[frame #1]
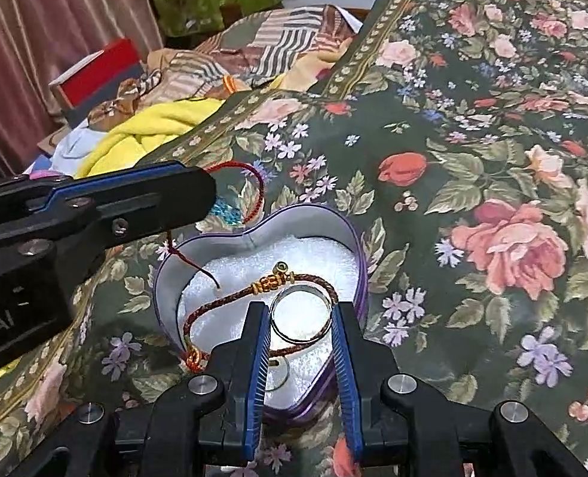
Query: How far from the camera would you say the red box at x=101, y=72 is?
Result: approximately 0.901 m
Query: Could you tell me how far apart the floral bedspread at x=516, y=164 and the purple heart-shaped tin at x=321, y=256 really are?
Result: approximately 0.129 m
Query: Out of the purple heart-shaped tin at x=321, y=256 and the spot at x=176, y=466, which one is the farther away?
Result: the purple heart-shaped tin at x=321, y=256
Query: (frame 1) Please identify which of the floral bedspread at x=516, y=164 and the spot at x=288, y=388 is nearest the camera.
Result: the spot at x=288, y=388
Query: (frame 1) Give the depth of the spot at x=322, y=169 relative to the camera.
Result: approximately 0.232 m
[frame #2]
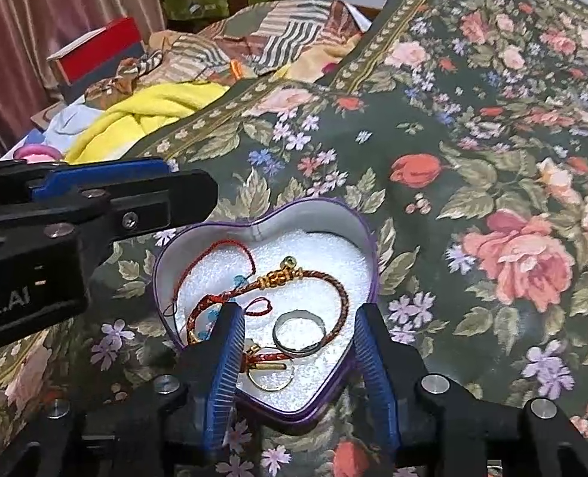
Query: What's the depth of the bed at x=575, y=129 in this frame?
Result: approximately 0.270 m
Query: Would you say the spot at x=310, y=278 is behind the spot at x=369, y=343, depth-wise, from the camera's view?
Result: yes
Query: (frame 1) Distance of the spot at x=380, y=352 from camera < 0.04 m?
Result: no
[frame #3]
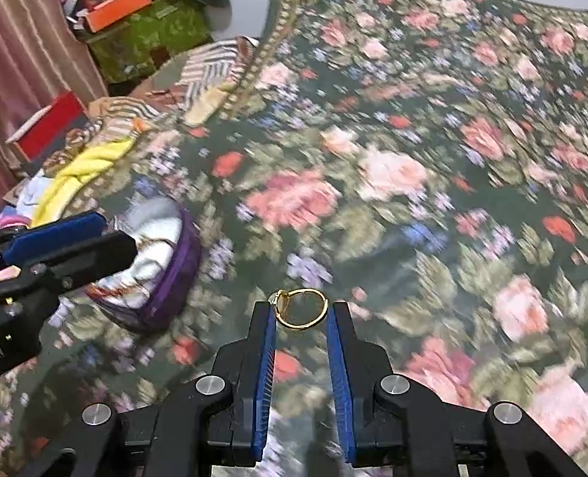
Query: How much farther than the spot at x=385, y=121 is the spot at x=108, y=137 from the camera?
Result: approximately 0.438 m
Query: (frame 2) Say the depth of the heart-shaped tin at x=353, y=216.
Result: approximately 0.164 m
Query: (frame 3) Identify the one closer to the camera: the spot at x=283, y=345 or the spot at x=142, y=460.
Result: the spot at x=142, y=460
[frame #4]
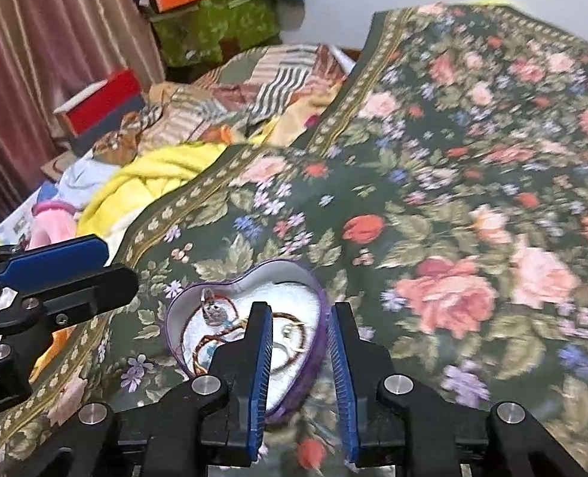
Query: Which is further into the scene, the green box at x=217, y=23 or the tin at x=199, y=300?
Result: the green box
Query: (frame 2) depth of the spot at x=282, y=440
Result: approximately 0.140 m
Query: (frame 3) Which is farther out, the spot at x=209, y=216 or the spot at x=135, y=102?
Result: the spot at x=135, y=102
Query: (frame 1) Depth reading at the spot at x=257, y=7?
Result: approximately 1.359 m
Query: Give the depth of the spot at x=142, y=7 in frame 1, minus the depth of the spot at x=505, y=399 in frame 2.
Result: 1.206 m
